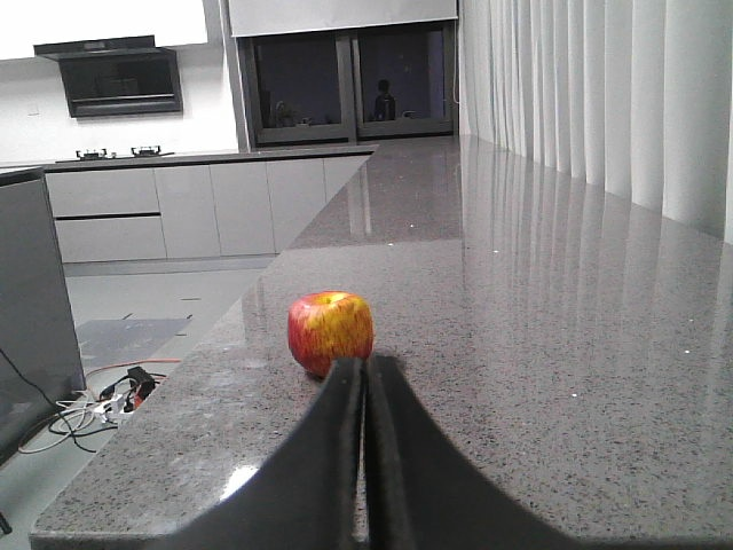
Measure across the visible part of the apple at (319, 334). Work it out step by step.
True size: about 7.0 cm
Opposite edges: (287, 340), (372, 326)
Size in pixels = sqrt((372 - 287)^2 + (340 - 326)^2) = 86 px
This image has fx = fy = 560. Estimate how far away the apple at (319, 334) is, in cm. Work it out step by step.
Depth = focal length * true size / size in pixels = 560 * 7.0 / 86 = 45.6 cm
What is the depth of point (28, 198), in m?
2.082
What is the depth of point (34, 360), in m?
2.120
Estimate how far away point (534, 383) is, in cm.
43.1
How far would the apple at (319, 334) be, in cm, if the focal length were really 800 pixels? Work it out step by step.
Depth = focal length * true size / size in pixels = 800 * 7.0 / 86 = 65.1 cm
